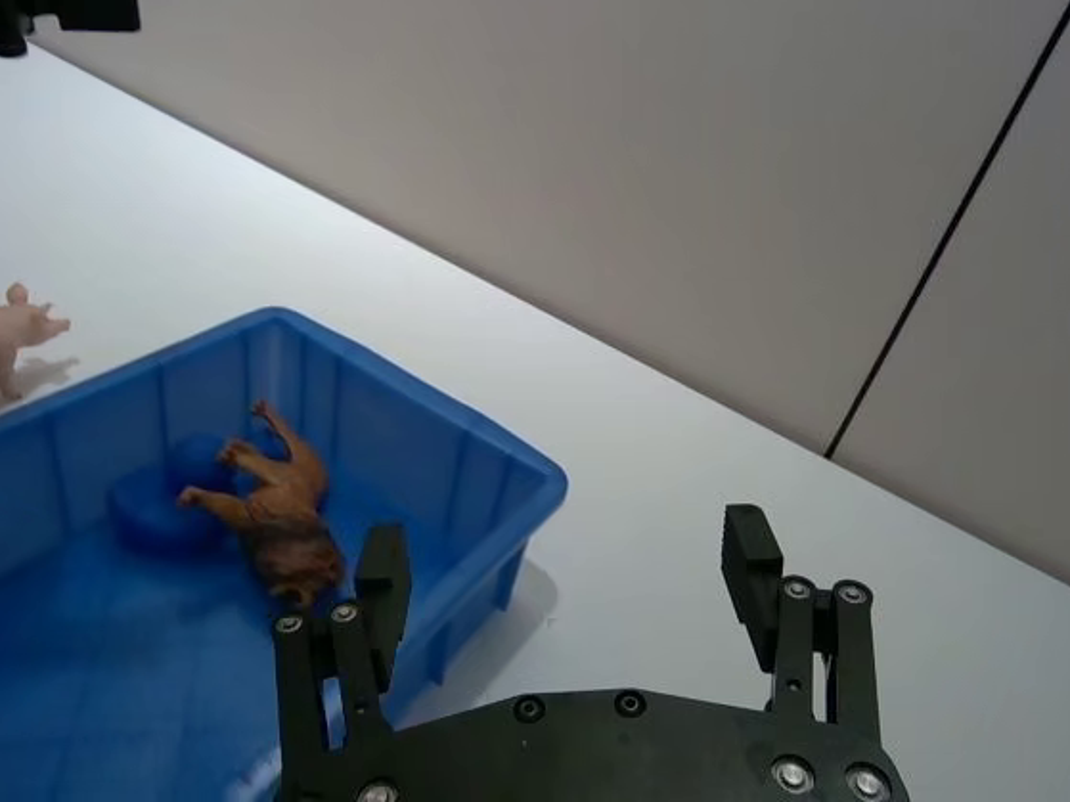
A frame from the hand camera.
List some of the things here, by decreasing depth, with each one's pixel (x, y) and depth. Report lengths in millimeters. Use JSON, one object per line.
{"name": "blue round object", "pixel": [144, 513], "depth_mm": 315}
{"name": "brown lion figurine", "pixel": [291, 550], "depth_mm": 306}

